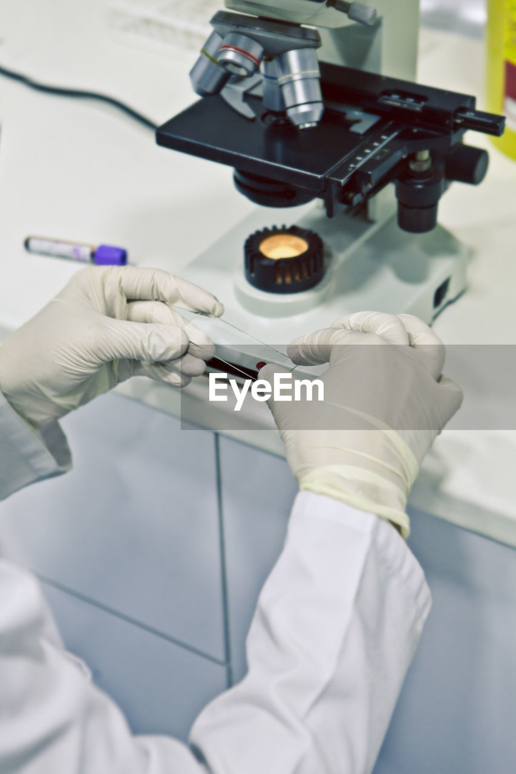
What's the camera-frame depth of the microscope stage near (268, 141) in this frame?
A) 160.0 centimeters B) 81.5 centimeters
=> B) 81.5 centimeters
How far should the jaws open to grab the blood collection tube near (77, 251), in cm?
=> 1.4 centimeters
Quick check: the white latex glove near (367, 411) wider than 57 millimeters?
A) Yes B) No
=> A) Yes
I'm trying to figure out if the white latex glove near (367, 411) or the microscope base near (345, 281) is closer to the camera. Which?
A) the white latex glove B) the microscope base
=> A) the white latex glove
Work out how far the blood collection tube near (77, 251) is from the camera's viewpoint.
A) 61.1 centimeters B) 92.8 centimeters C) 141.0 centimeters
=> B) 92.8 centimeters
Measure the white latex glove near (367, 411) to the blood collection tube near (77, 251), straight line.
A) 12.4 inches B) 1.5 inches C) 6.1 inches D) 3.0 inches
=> A) 12.4 inches
